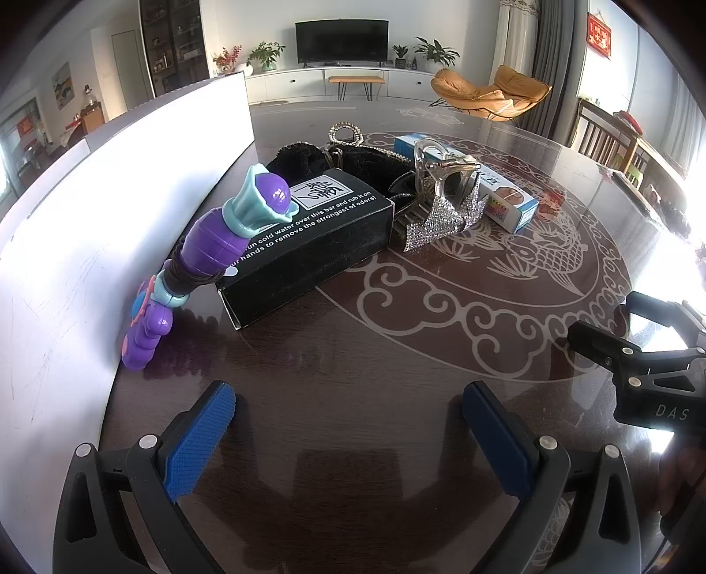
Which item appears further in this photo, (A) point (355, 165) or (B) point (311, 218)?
(A) point (355, 165)

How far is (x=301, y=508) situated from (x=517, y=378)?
0.387ft

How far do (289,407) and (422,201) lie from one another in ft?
0.44

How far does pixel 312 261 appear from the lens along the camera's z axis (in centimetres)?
13.2

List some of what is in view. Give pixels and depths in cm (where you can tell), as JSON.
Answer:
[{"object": "black box", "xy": [305, 239], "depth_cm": 12.2}, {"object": "rhinestone bow clip", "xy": [441, 217], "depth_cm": 15.3}, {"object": "blue-white medicine box", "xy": [486, 186], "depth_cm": 17.7}, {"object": "tall white board", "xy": [110, 212]}]

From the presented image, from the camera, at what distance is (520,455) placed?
5.9 centimetres

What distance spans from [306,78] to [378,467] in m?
3.04

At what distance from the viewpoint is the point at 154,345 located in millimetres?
108

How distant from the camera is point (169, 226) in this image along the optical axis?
16.1 centimetres

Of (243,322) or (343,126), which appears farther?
(343,126)

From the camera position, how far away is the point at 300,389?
0.12m

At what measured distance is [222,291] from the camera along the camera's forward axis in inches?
4.28

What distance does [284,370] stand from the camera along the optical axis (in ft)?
0.40

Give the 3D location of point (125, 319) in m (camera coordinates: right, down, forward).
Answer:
(-0.132, 0.008, 0.123)

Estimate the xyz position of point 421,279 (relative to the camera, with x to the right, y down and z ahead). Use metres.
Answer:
(0.043, -0.015, 0.152)

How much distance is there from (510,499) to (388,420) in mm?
72

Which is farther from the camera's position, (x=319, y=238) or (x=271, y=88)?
(x=271, y=88)

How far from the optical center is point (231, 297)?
0.373 feet
